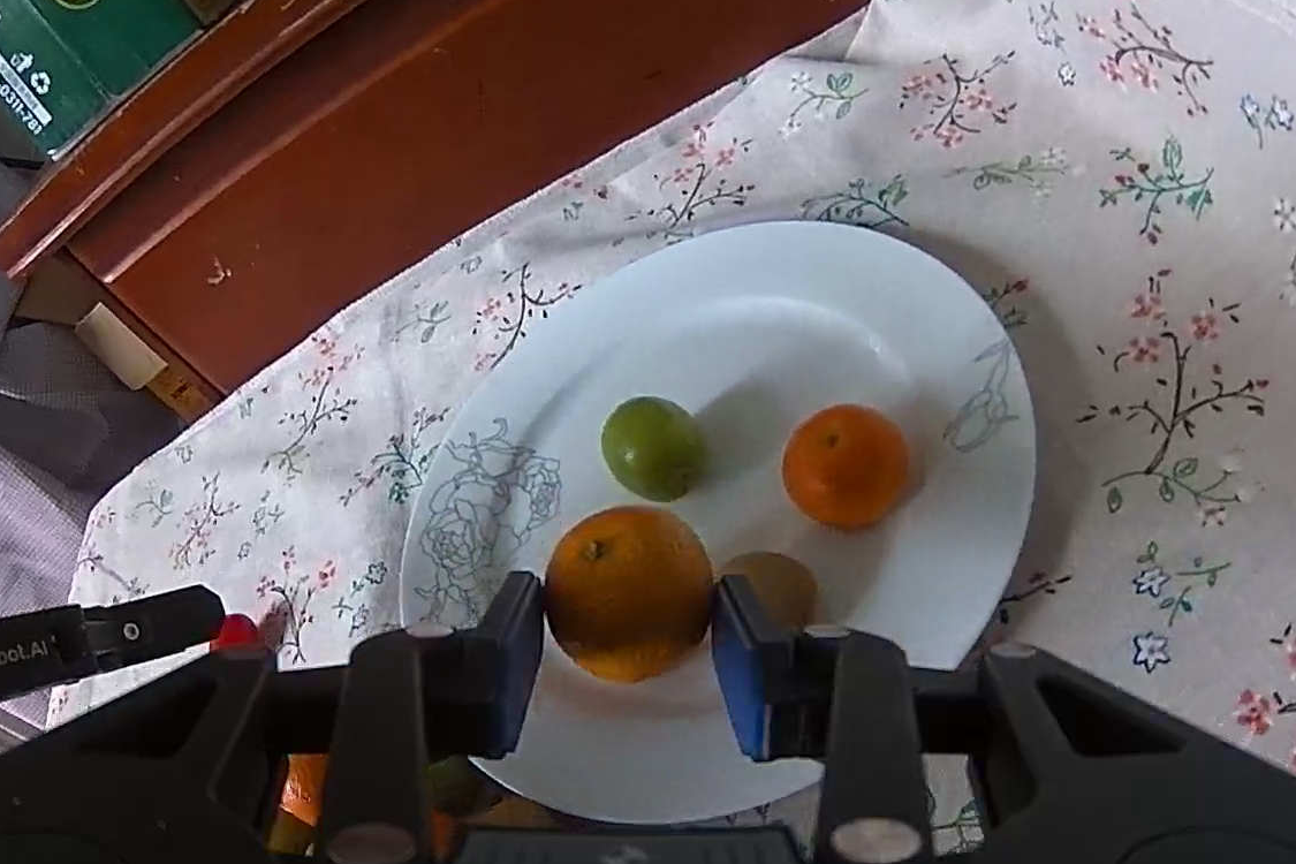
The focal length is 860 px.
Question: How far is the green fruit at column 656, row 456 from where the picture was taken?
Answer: ~9.6 in.

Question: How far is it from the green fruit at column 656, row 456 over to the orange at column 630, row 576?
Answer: ~4.3 in.

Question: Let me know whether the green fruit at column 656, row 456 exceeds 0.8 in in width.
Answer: Yes.

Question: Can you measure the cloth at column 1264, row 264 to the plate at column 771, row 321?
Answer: ~6.4 in.

